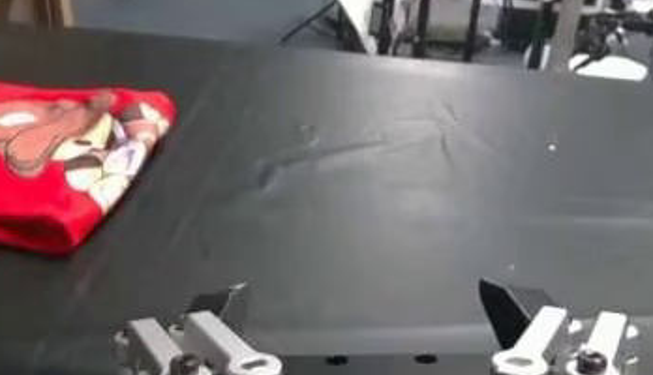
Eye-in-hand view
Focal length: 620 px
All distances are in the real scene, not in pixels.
What is the direct line distance between point (378, 14) and point (410, 109)?
Looks like 117.3 inches.
the depth at point (333, 119)?
Depth: 24.3 inches.
Give me the range from the camera to point (321, 68).
Estimated at 29.4 inches.
Report the depth value at point (378, 14).
137.1 inches from the camera.
Depth of point (107, 104) from the viewer?
That's 20.0 inches.
Distance from camera to point (293, 104): does it exceed 50 inches? (Y/N)
N
does the camera sit more than 300 inches from point (261, 34)
(Y/N)
N
What's the camera's distance to point (410, 109)?
It's roughly 25.7 inches from the lens.
